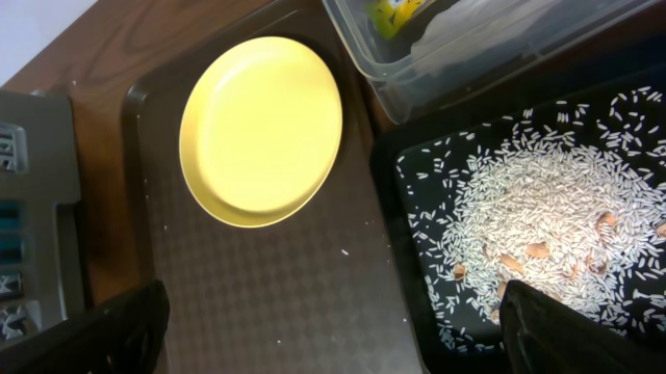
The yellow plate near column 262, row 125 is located 0.267 meters from the end effector's fingertips.
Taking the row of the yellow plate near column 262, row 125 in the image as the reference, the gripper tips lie below it.
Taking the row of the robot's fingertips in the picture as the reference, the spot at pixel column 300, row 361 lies below it.
